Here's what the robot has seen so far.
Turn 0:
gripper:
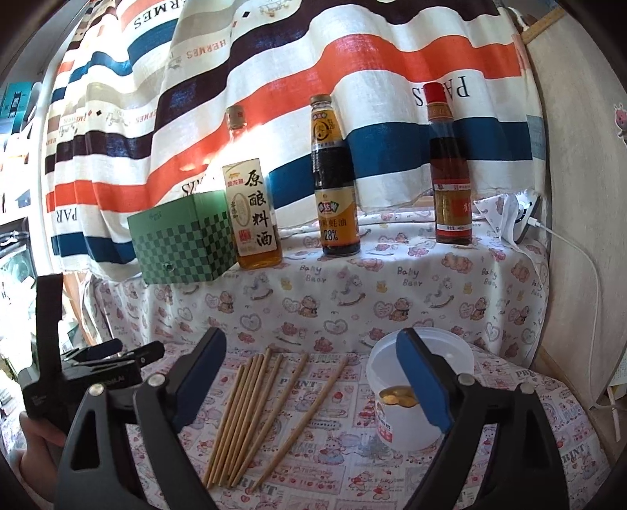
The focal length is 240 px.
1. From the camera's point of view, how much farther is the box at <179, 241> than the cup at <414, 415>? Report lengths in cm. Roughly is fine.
17cm
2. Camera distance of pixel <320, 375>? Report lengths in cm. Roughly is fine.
31cm
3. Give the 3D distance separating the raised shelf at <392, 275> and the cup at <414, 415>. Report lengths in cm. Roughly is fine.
19cm
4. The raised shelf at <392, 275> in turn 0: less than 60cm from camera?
yes
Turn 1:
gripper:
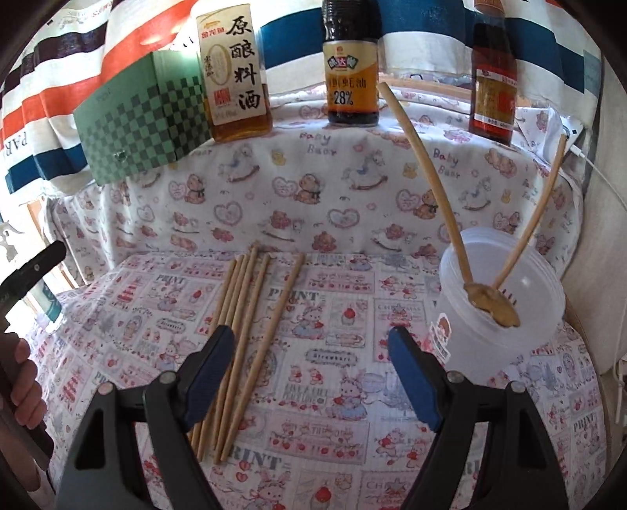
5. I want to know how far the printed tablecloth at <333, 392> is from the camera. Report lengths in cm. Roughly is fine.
17cm
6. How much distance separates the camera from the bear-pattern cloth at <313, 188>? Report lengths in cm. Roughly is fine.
24cm
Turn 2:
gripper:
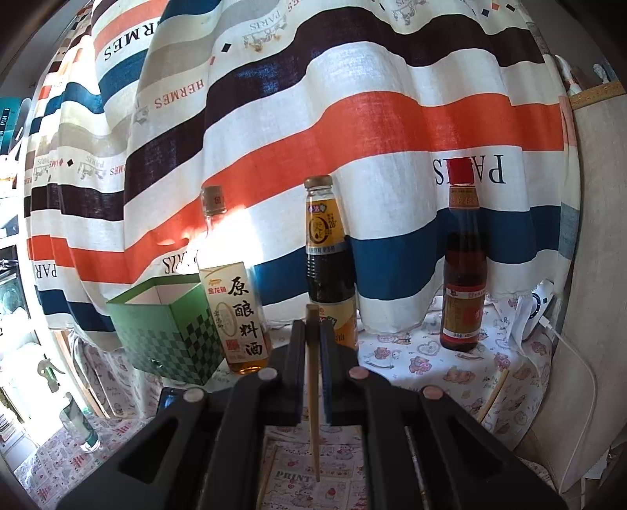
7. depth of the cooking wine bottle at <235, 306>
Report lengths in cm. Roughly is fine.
28cm
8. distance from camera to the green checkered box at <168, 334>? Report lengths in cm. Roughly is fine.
26cm
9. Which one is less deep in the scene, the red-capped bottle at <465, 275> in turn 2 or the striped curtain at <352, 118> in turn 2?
the striped curtain
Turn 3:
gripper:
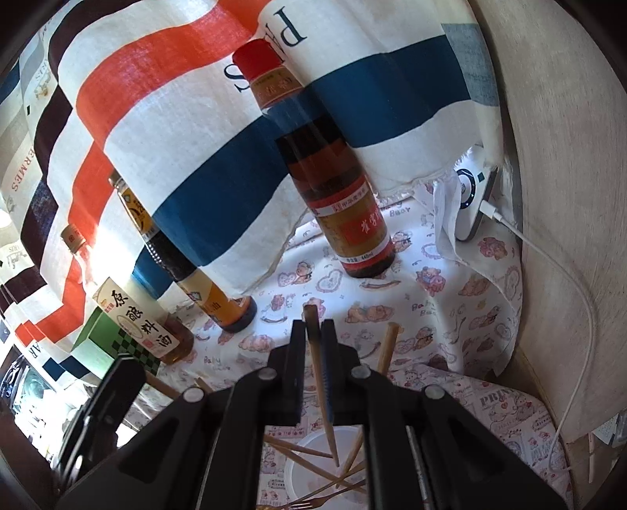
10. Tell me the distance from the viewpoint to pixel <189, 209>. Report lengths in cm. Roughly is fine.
16cm
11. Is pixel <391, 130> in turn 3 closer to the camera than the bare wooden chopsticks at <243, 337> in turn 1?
yes
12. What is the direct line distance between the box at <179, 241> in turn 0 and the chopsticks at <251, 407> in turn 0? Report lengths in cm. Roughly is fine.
25cm
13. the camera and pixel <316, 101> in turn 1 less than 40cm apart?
yes
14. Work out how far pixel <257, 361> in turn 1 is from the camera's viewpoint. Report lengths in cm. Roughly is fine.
19cm
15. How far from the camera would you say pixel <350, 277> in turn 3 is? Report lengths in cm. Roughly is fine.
26cm
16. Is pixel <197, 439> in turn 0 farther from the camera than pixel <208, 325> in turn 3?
no
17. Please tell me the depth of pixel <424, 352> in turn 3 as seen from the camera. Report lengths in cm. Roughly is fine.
27cm
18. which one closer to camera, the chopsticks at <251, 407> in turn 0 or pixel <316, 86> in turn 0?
the chopsticks at <251, 407> in turn 0
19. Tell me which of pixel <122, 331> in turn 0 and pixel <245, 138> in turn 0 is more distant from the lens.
pixel <122, 331> in turn 0
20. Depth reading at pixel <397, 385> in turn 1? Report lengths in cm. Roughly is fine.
16cm
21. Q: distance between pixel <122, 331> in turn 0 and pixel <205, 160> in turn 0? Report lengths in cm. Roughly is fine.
47cm
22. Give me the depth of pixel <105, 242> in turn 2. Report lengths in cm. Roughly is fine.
35cm
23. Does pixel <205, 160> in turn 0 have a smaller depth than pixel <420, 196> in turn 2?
no
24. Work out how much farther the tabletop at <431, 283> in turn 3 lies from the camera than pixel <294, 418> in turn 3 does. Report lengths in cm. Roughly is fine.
14cm
